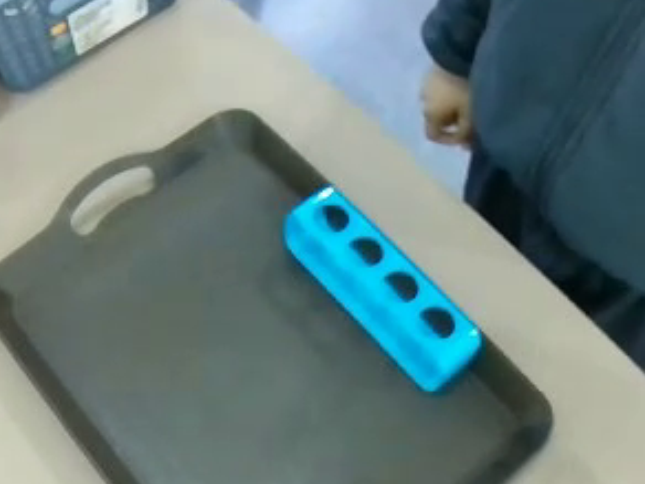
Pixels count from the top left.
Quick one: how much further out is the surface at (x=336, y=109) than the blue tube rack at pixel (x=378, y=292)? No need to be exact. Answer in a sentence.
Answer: Depth difference is 159 mm.
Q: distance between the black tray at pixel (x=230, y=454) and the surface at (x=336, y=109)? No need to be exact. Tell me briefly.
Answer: About 334 mm.
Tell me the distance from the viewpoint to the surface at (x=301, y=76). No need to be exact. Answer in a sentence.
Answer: It's 757 mm away.
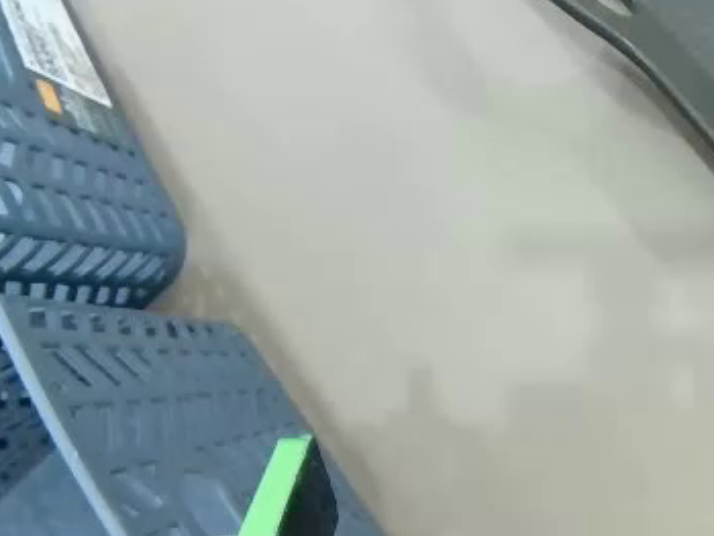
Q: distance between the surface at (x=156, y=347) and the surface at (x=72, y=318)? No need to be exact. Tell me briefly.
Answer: About 35 mm.
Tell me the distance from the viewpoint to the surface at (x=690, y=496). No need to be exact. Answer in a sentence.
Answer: It's 218 mm away.
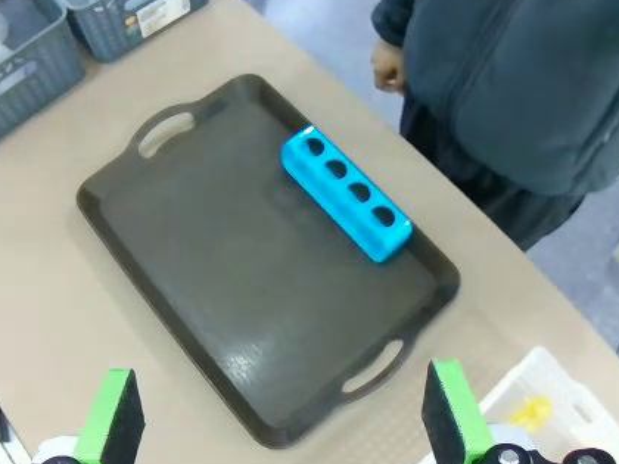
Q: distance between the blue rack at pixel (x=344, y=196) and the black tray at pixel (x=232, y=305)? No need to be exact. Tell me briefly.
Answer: About 172 mm.
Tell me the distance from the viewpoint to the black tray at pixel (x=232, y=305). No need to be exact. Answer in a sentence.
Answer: It's 585 mm away.
